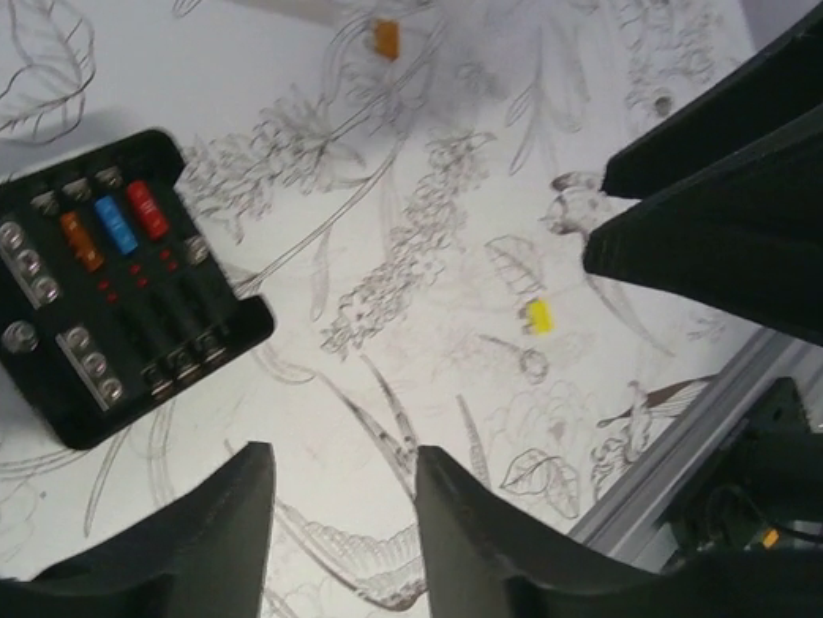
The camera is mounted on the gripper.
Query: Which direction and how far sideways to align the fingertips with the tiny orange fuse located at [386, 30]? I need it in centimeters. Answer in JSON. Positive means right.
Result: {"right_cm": 2.5}
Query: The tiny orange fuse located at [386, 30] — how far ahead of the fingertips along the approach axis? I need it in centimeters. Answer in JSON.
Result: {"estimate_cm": 26.2}
